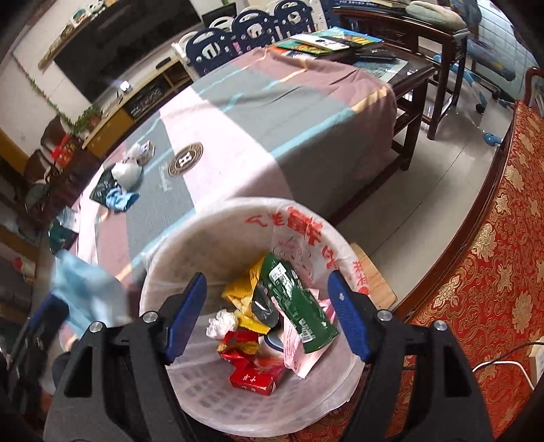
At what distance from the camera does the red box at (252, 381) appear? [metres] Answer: 0.216 m.
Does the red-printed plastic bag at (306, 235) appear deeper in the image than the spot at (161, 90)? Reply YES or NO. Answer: NO.
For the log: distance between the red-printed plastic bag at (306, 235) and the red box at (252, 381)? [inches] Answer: 8.1 in.
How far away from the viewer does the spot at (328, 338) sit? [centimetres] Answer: 22.0 cm.
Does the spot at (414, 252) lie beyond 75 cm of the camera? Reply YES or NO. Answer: NO.
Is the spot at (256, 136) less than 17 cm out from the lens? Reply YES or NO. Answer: NO.
